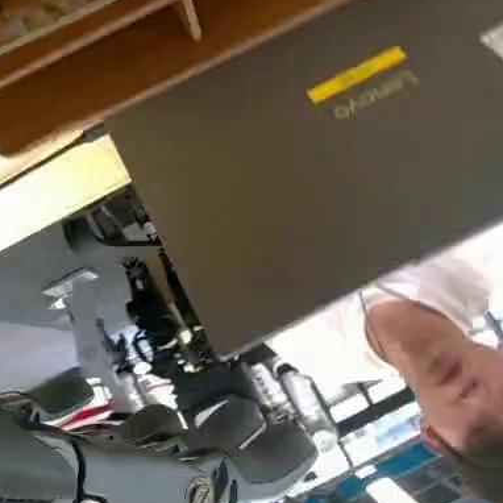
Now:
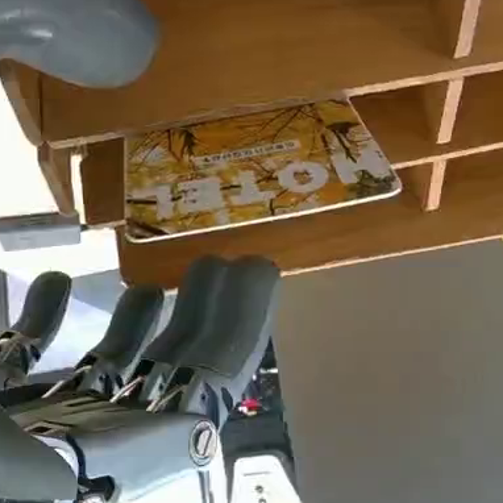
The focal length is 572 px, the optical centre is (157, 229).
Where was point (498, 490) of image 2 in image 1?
[339, 270]
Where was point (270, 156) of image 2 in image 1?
out of view
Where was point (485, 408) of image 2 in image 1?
[319, 218]
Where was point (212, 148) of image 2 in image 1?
[14, 6]
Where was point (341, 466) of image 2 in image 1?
[226, 295]
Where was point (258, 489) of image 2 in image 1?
hidden
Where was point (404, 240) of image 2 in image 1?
[185, 64]
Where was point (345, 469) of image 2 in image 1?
[229, 295]
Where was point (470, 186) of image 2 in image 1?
[222, 17]
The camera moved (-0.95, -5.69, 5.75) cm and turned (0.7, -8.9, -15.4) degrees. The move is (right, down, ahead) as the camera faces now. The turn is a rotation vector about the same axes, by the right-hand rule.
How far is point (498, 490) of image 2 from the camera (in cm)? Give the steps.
Same point in image 1: (339, 270)
Lens distortion: small
Corrected for the turn = (339, 270) rotated by (-0.7, 8.9, 15.4) degrees = (422, 342)
Disparity in y = 342 - 490 = -148 px
Pixels from centre = 342 - 229 = 113 px
Depth = (focal length * move down - pixels from centre * move ahead) / disparity = (572 * (-5.69) - 113 * 5.75) / (-148) = (-3254.68 - 649.75) / (-148) = -3904.43 / (-148) = 26.4 cm
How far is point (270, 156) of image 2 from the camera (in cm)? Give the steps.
Same point in image 1: out of view, so can't triangulate
Depth: about 12.3 cm
